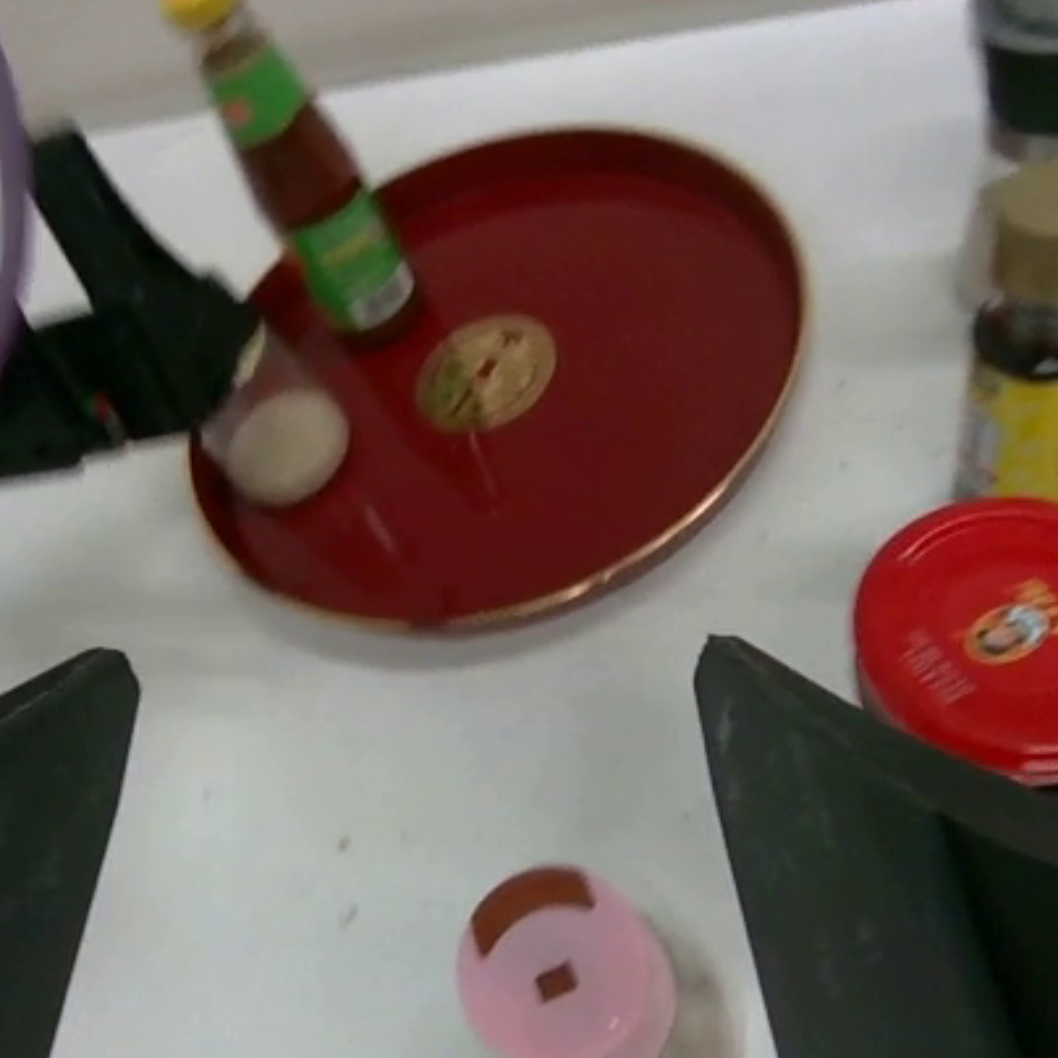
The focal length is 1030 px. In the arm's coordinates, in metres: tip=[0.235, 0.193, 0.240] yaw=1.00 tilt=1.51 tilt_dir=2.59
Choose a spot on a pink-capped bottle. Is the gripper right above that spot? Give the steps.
Pink-capped bottle: at (585, 993)
Spot straight below the gripper: (606, 900)
Offset right in the image: about -0.007 m
Offset up in the image: about -0.020 m
Image right, in the arm's axes = (cos(yaw), sin(yaw)) = (cos(1.00), sin(1.00)) = (0.540, 0.841)
Image up, in the arm's axes = (-sin(yaw), cos(yaw)) = (-0.841, 0.540)
Move = offset right * image right + offset up * image up = -0.007 * (0.540, 0.841) + (-0.020) * (-0.841, 0.540) = (0.013, -0.017) m
Target = tip + move = (0.235, 0.193) + (0.013, -0.017) = (0.248, 0.176) m
Length of the move = sqrt(0.013^2 + (-0.017)^2) = 0.021 m
Lined up (within 0.02 m)? 0.021 >= 0.02, so no
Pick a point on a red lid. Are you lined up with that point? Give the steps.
Red lid: at (1027, 635)
Spot straight below the gripper: (606, 900)
Offset right in the image: about 0.101 m
Offset up in the image: about 0.035 m
Image right, in the arm's axes = (cos(yaw), sin(yaw)) = (cos(1.00), sin(1.00)) = (0.540, 0.841)
Image up, in the arm's axes = (-sin(yaw), cos(yaw)) = (-0.841, 0.540)
Move = offset right * image right + offset up * image up = 0.101 * (0.540, 0.841) + 0.035 * (-0.841, 0.540) = (0.025, 0.104) m
Target = tip + move = (0.235, 0.193) + (0.025, 0.104) = (0.260, 0.297) m
Length of the move = sqrt(0.025^2 + 0.104^2) = 0.107 m
Lined up (within 0.02 m)? 0.107 >= 0.02, so no
